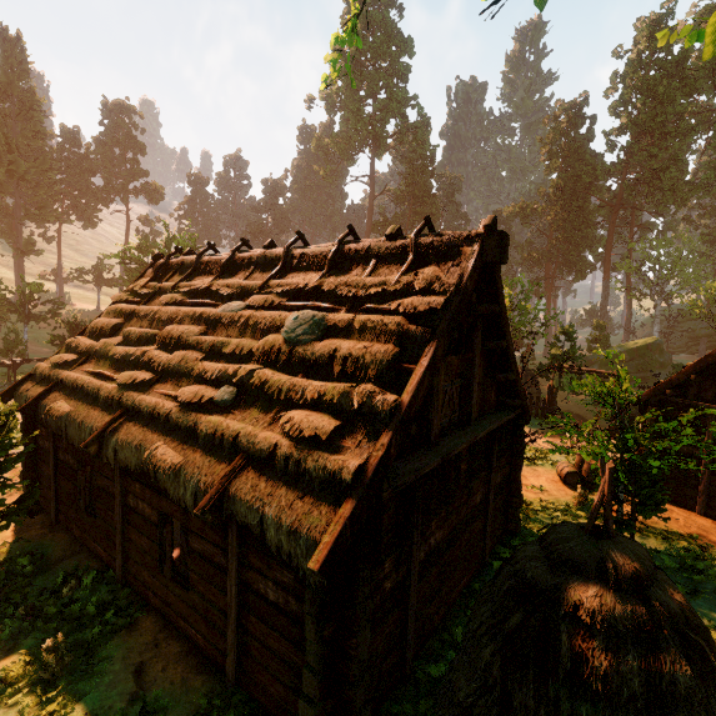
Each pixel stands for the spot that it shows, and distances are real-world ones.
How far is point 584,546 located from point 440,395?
3.63m

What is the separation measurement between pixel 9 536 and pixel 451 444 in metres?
12.0

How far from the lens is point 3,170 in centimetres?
4708

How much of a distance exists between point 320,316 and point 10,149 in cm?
6270

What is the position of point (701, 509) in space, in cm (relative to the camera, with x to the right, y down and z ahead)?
(1140, 500, 1332)

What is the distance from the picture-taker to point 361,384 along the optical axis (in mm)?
6211

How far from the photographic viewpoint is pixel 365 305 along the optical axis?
760 cm

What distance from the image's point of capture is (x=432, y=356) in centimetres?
617

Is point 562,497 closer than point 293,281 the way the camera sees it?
No

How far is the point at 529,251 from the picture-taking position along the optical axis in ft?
194

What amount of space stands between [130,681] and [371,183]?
218 feet

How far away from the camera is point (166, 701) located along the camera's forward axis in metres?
6.30

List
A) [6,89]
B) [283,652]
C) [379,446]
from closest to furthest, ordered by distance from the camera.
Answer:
[379,446], [283,652], [6,89]

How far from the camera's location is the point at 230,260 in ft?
38.2

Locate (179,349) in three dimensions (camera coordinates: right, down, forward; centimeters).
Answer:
(-428, -22, 959)

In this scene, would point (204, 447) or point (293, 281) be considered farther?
point (293, 281)

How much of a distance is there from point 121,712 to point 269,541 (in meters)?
3.82

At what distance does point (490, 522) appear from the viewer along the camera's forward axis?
10029 mm

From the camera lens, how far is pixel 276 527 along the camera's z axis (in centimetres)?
522

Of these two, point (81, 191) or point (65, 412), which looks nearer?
point (65, 412)

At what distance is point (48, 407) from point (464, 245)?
10419mm

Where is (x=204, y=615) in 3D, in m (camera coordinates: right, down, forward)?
(-2.70, 4.52, 7.12)

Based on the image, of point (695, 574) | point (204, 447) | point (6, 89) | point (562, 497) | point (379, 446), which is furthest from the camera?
point (6, 89)
